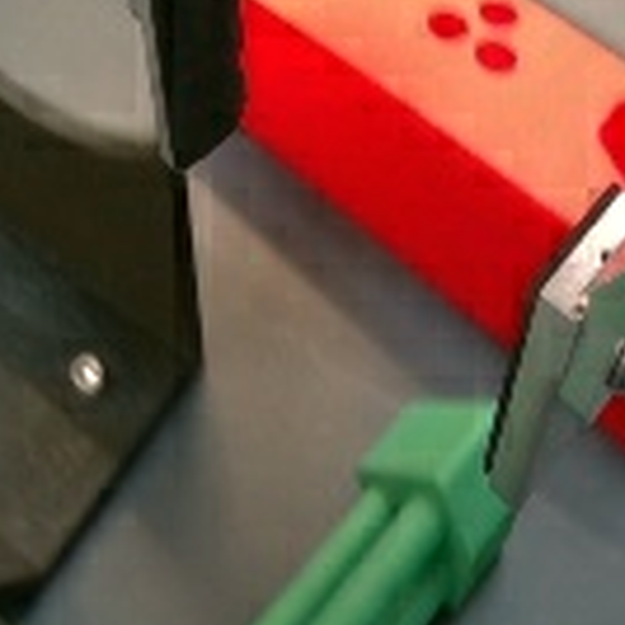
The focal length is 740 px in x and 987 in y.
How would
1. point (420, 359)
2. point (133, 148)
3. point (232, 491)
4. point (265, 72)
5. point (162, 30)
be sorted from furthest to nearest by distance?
point (265, 72), point (420, 359), point (232, 491), point (133, 148), point (162, 30)

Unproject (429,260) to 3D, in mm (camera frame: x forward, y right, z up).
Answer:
(267, 42, 13)

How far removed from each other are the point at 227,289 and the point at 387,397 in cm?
6.7

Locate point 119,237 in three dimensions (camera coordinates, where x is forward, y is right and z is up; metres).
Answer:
(0.230, -0.060, 0.017)

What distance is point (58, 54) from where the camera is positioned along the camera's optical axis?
0.337 m

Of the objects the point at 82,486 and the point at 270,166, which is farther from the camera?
the point at 270,166

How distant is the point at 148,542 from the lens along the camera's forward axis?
21.7 cm

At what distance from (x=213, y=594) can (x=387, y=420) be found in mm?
72

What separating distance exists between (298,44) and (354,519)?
13.3 centimetres

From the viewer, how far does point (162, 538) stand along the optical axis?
0.217 m

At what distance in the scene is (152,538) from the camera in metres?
0.217

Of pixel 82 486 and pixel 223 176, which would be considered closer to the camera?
pixel 82 486

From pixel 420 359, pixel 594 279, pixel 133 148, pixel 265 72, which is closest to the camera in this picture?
pixel 594 279

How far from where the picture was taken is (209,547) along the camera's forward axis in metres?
0.216

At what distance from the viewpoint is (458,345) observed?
0.851ft

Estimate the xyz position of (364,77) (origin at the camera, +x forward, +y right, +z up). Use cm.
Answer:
(25.2, 1.7, 5.8)

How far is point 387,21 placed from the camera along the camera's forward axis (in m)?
0.268

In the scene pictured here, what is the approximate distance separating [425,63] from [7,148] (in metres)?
0.140

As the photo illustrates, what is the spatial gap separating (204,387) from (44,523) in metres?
0.061

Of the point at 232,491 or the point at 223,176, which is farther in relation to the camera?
the point at 223,176

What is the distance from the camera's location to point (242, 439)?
237 mm

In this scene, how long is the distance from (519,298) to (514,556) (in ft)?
0.212

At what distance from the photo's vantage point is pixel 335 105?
267 mm
